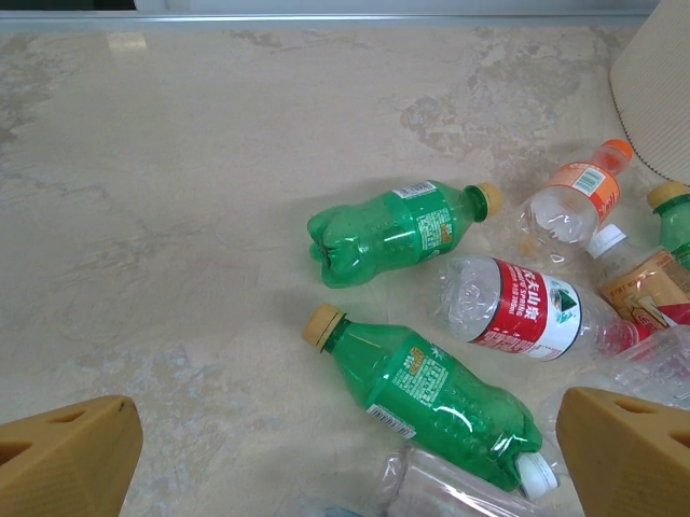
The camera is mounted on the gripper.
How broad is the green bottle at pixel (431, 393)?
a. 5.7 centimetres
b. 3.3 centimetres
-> a
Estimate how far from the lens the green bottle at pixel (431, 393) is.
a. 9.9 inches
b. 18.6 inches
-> a
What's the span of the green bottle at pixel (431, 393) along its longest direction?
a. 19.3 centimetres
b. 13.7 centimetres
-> b
